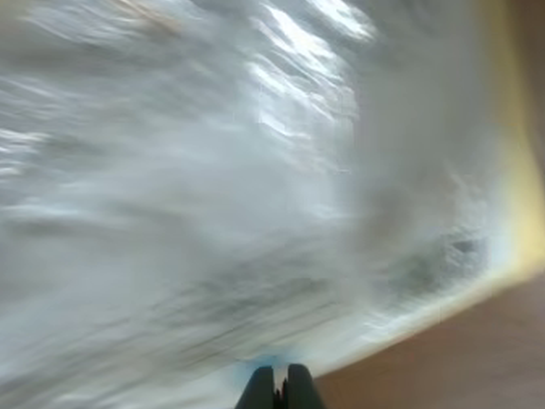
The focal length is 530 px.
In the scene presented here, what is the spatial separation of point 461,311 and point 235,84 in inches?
3.80

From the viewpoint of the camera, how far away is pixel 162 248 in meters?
0.15

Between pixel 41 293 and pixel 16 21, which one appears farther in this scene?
pixel 41 293

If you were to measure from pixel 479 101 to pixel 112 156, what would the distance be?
97 mm

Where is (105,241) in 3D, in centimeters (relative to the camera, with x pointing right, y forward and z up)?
(-4.6, 14.6, -1.0)

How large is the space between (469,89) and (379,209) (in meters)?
0.04

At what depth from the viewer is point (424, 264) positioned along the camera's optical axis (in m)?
0.15

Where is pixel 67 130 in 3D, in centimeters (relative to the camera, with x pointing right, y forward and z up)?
(-5.2, 13.3, 1.9)

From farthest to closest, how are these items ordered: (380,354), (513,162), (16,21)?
(380,354)
(513,162)
(16,21)

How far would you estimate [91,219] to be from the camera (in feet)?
0.47

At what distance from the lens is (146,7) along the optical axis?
0.12 m

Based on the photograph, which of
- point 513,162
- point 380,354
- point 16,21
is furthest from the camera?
point 380,354

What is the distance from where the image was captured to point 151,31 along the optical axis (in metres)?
0.13

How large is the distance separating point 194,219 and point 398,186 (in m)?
0.06

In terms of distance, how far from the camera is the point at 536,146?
0.14 m

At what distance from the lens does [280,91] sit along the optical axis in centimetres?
13.3

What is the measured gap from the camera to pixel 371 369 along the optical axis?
0.17 metres

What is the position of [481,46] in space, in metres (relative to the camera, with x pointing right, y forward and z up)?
(0.053, 0.132, 0.040)

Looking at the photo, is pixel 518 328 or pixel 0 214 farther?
pixel 518 328

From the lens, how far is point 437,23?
12.9 cm

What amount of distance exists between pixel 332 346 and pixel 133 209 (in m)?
0.07
